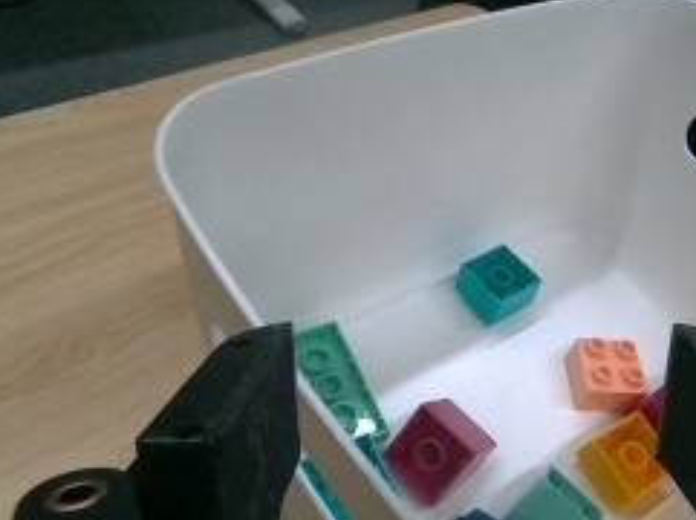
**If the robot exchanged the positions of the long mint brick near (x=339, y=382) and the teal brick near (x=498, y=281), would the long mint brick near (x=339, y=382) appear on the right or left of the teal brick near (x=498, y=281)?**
right

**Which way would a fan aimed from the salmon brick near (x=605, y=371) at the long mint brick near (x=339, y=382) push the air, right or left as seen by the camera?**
left

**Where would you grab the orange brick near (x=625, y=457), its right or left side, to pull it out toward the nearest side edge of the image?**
right

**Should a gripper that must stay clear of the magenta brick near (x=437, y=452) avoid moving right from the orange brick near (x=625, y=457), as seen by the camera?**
no

